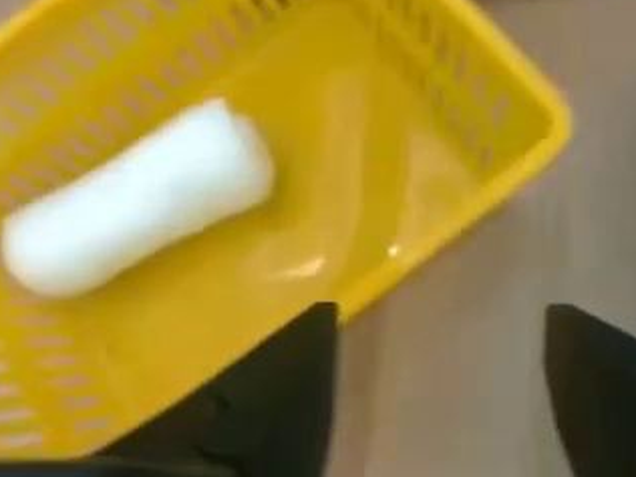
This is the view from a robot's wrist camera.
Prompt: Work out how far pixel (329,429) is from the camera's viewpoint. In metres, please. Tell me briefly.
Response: Looking through the camera, pixel (329,429) is about 0.09 metres away.

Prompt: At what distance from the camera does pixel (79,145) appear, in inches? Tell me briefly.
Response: The camera is separated from pixel (79,145) by 8 inches.

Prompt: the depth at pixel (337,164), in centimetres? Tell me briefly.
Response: The camera sees pixel (337,164) at a depth of 20 centimetres.

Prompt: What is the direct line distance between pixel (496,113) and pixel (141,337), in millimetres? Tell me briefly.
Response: The vector from pixel (496,113) to pixel (141,337) has a length of 125 millimetres.

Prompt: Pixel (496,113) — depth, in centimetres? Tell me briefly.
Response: Along the camera's viewing axis, pixel (496,113) is 16 centimetres out.

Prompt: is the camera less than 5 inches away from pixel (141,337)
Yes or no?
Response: No

